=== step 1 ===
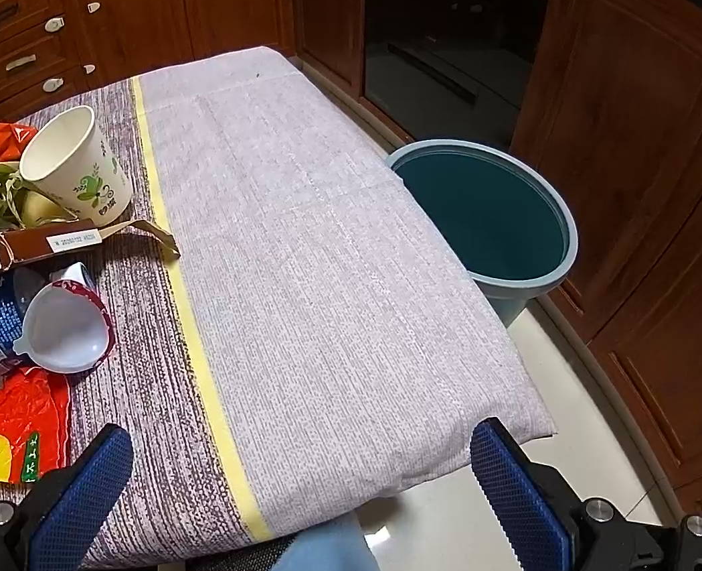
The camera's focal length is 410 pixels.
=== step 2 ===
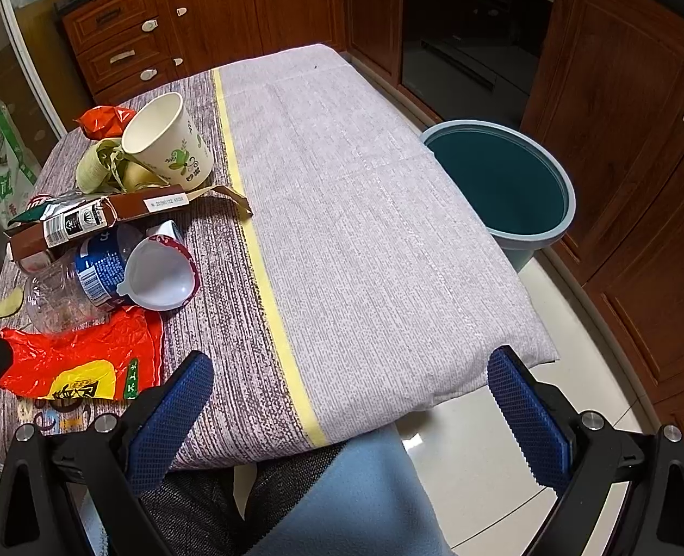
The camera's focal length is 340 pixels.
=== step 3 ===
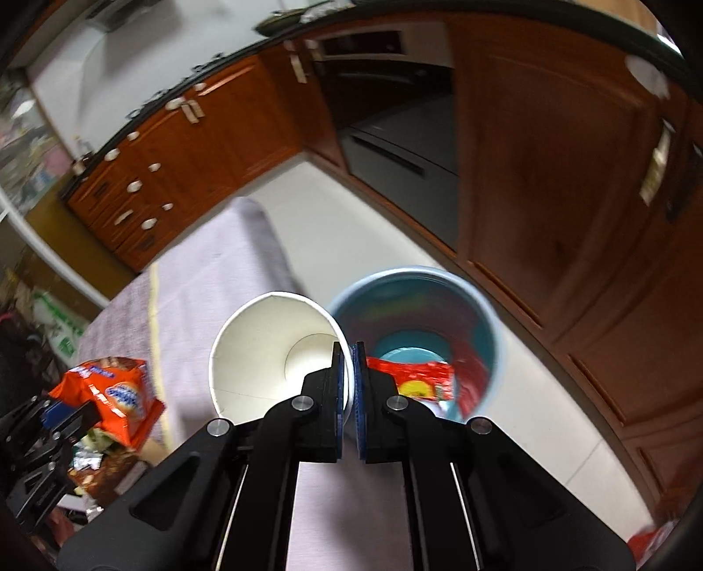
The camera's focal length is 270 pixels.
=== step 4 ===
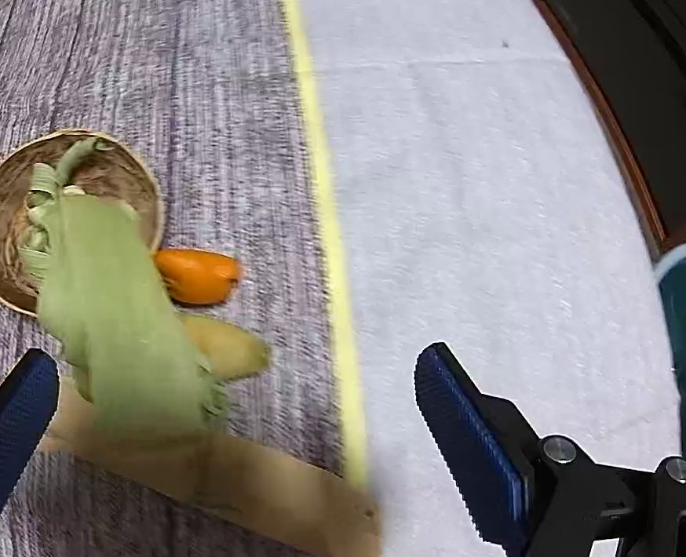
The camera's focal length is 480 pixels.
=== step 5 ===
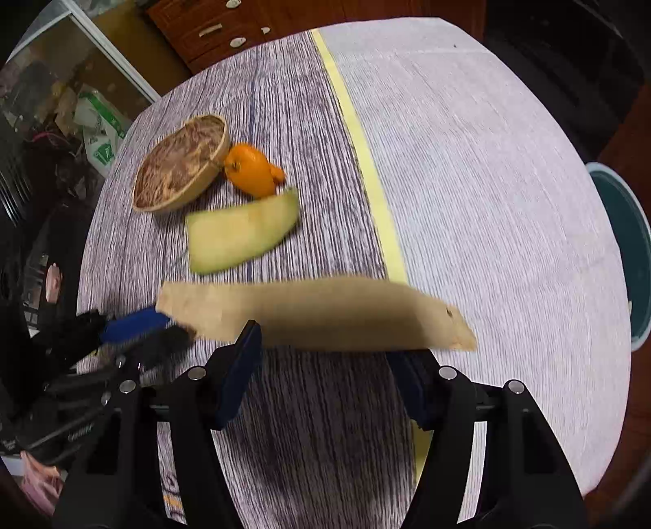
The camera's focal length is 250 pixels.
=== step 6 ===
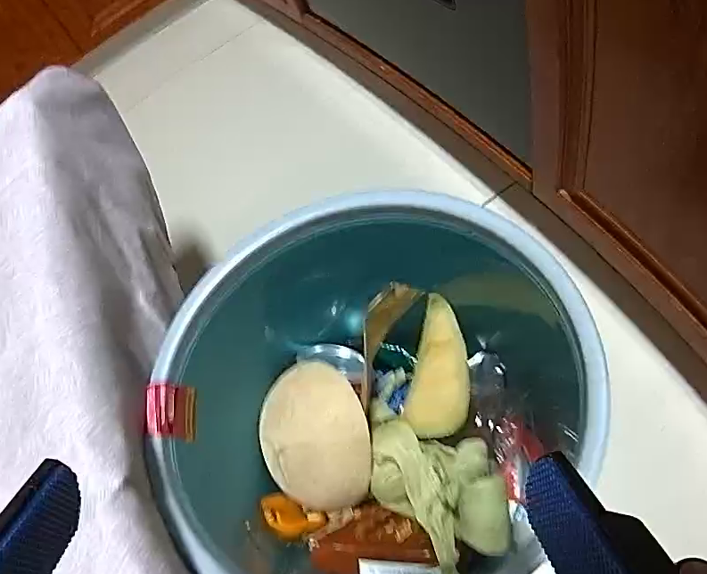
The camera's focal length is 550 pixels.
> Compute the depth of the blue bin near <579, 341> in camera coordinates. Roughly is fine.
245 millimetres.
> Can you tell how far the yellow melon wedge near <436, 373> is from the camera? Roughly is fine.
361 millimetres.
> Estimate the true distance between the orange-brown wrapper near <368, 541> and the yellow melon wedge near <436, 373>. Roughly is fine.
119 millimetres.
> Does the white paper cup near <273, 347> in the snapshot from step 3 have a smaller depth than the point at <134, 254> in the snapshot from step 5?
Yes.
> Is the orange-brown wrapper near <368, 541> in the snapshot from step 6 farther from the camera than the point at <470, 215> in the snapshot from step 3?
No.
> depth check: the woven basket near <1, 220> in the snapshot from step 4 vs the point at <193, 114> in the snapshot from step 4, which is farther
The point at <193, 114> in the snapshot from step 4.
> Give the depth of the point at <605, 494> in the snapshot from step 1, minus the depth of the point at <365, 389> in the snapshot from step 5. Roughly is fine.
509 millimetres.
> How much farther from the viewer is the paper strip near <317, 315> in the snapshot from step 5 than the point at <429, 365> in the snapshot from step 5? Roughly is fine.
41 millimetres.
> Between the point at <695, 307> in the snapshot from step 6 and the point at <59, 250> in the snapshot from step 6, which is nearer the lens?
The point at <59, 250> in the snapshot from step 6.
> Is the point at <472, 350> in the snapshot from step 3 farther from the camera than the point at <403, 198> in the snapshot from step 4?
Yes.
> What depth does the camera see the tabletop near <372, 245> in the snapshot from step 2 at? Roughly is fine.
270 millimetres.
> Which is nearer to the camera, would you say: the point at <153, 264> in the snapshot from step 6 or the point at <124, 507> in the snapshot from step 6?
The point at <124, 507> in the snapshot from step 6.
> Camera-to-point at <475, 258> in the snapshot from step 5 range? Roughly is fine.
124 millimetres.
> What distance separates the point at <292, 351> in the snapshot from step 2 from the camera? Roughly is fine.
228 millimetres.
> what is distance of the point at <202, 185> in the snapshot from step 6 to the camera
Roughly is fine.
996 millimetres.
